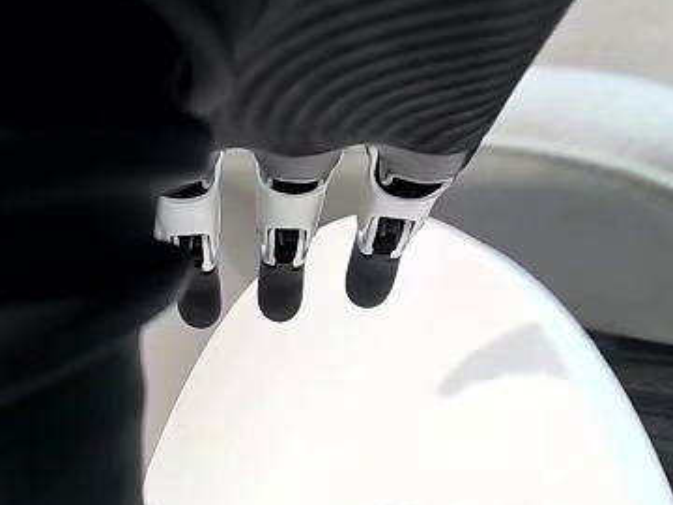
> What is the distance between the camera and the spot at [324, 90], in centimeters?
roughly 8 cm
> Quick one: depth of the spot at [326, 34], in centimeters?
roughly 7 cm
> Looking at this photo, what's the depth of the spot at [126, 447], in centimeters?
roughly 6 cm
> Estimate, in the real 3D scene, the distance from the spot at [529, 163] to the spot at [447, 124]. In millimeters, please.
roughly 237 mm
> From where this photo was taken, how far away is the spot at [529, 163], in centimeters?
roughly 31 cm
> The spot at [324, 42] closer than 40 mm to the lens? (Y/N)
N
